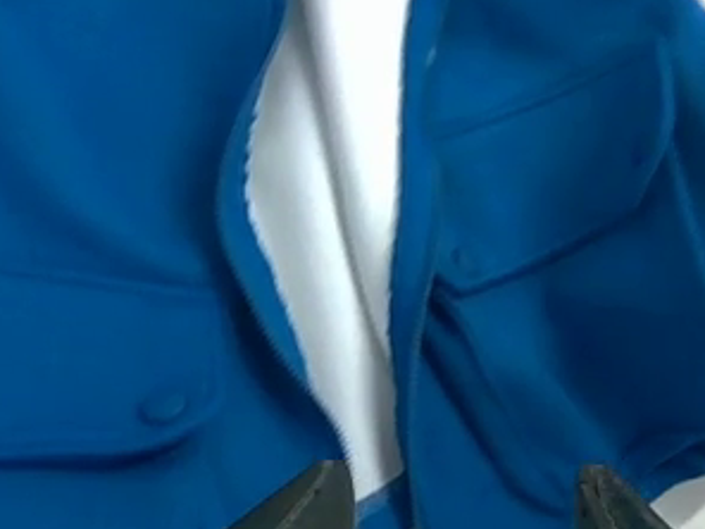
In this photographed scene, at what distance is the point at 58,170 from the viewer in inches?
13.52

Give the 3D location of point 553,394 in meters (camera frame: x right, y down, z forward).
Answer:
(0.091, 0.058, 0.411)

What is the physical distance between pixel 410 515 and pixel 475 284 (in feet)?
0.336

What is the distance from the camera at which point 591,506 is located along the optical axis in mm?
116

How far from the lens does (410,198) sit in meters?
0.380

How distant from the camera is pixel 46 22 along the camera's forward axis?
353 millimetres

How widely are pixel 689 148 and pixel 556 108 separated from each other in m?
0.061

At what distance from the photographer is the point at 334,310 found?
1.228 ft

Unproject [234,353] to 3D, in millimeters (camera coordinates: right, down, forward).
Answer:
(-43, 34, 357)

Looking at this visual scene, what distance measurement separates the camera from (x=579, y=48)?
406 mm

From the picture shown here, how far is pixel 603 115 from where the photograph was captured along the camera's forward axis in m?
0.399

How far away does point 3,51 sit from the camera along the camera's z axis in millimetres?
347

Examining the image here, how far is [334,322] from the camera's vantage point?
1.225 ft

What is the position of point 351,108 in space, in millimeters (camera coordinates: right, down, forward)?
(1, -61, 380)

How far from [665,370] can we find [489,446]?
9.1cm

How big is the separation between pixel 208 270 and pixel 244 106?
0.063 m

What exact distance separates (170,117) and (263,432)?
0.120 meters
